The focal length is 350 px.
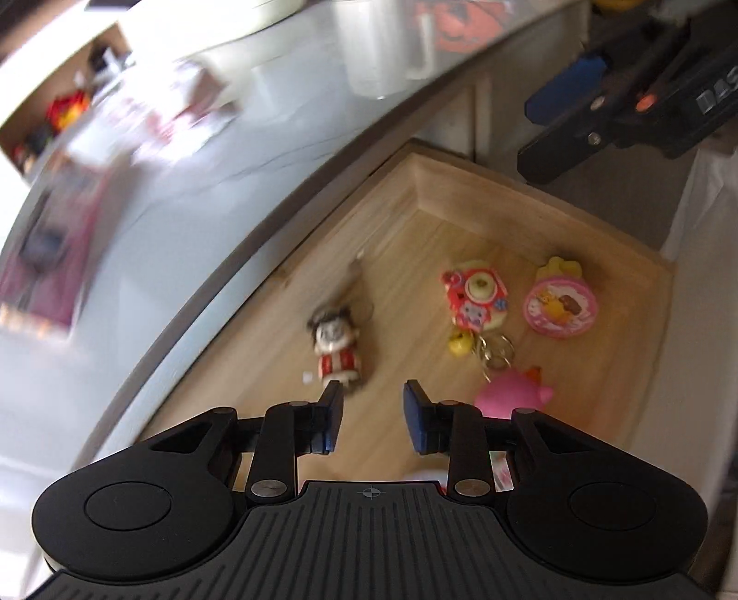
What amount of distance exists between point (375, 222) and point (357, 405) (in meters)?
0.138

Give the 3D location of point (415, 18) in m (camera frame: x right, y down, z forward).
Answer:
(0.030, -0.189, 0.167)

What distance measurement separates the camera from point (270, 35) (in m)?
0.203

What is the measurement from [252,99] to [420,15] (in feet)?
0.443

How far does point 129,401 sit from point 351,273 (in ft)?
0.663

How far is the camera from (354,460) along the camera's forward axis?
21.3cm

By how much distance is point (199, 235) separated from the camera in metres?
0.101

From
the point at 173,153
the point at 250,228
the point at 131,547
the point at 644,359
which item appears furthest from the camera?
the point at 644,359

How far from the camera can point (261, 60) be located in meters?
0.171

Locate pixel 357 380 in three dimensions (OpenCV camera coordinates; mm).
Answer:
(-8, 50, 234)

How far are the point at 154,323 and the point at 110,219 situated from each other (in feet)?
0.258

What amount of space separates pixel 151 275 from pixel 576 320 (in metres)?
0.237

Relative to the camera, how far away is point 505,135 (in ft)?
0.793

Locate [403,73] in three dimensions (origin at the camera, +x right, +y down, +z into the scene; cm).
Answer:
(1.5, -10.2, 12.6)

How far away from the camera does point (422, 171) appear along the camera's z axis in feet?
0.864

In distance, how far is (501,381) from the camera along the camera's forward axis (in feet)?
0.618

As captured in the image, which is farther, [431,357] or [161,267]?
[431,357]

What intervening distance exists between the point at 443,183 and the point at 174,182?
0.206 metres

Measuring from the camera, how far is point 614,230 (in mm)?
192

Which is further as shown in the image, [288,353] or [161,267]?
[288,353]

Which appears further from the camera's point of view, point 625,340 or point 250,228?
point 625,340

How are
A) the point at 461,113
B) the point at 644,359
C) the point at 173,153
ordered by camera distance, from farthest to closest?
the point at 461,113 → the point at 644,359 → the point at 173,153

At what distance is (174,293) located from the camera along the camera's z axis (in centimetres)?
9.2
